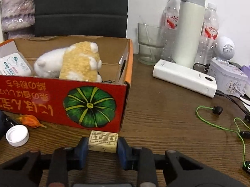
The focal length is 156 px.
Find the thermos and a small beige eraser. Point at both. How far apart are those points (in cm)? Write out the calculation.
Thermos: pixel (189, 26), depth: about 29.0 cm
Small beige eraser: pixel (103, 140), depth: about 13.1 cm
Difference in the image plane: about 29.3 cm
Depth difference = 29.0 - 13.1 = 15.9 cm
Straight-line distance = sqrt(difference in the image plane^2 + depth difference^2) = sqrt(29.3^2 + 15.9^2) = 33.3 cm
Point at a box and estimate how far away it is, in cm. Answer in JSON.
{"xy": [39, 99], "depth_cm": 17.5}
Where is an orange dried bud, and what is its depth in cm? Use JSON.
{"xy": [30, 120], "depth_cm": 18.5}
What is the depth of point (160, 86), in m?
0.30
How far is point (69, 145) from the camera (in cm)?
17.4
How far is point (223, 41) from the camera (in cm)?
35.8
